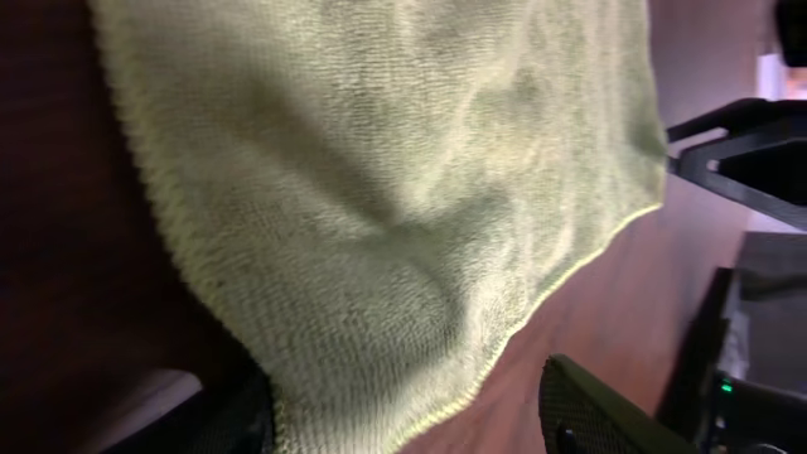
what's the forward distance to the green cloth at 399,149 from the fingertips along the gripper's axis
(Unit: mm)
About 39 millimeters.
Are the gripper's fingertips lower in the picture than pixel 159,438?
No.
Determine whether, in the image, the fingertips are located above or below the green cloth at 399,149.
The fingertips appear below the green cloth at 399,149 in the image.
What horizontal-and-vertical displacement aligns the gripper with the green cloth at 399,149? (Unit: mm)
Left by 1 millimeter; up by 42 millimeters.
